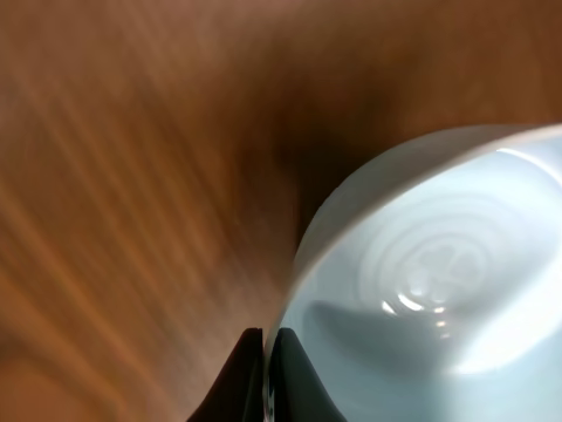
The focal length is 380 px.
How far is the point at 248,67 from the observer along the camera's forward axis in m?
0.102

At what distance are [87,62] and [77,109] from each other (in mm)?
14

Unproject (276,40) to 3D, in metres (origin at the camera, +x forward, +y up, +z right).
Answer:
(0.099, 0.044, -0.001)

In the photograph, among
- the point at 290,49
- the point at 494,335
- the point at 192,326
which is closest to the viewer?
the point at 290,49

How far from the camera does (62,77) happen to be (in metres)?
0.103

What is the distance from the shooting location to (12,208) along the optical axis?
12.1 cm

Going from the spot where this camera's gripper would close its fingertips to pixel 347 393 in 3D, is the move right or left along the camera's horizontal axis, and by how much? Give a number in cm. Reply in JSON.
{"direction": "right", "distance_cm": 2.3}

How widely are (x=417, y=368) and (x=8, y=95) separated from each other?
14.8 centimetres

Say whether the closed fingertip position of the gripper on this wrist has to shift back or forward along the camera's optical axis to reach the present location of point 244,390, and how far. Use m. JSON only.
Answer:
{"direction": "back", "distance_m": 0.032}

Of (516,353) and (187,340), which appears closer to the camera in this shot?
(516,353)

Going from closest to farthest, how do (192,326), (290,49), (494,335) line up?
(290,49), (494,335), (192,326)

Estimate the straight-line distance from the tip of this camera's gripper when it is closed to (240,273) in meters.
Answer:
0.039

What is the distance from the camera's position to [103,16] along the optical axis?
3.81 inches

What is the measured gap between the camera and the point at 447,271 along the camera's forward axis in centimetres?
11.7

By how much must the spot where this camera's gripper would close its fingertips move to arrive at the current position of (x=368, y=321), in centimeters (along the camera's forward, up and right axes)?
(2.6, -0.1, 3.1)

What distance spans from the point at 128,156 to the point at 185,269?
0.042m

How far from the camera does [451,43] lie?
3.90 inches

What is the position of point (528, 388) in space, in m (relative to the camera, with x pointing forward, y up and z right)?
(0.112, -0.052, 0.073)

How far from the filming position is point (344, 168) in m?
0.114

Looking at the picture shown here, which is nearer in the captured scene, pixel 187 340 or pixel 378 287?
pixel 378 287

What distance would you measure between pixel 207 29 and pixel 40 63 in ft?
0.155

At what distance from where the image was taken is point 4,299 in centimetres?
13.7

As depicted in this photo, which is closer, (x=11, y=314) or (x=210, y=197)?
(x=210, y=197)

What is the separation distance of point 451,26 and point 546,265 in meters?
0.075

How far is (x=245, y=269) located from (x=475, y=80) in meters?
0.089

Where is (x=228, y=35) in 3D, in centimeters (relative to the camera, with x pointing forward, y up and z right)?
(9.9, 4.6, -1.4)

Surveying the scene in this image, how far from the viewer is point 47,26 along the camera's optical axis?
3.84 inches
